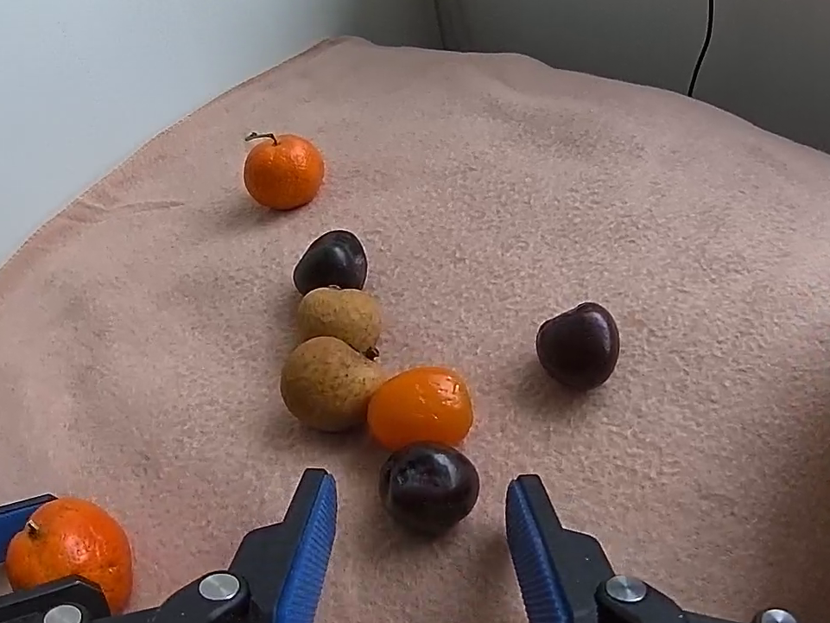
If the arm on the image's right takes whichever of the two is further right, which does it take, the dark plum near (428, 483) or the small orange fruit near (68, 537)? the dark plum
Suppose the image were accidentally flipped horizontally. Would the small orange fruit near (68, 537) then show up to the right or left of the dark plum near (428, 483)? right
